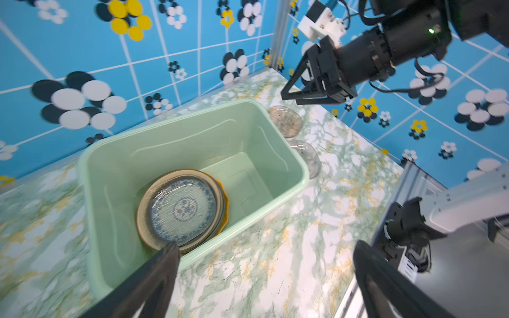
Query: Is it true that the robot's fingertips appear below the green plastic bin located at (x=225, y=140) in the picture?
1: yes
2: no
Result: 1
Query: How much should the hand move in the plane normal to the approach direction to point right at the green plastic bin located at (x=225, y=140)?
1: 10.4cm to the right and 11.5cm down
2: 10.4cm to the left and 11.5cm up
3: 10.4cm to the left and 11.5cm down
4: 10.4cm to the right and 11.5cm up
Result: 3
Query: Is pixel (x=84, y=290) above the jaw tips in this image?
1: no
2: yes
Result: 1
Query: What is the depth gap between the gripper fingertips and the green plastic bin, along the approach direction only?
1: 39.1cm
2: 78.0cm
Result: 1
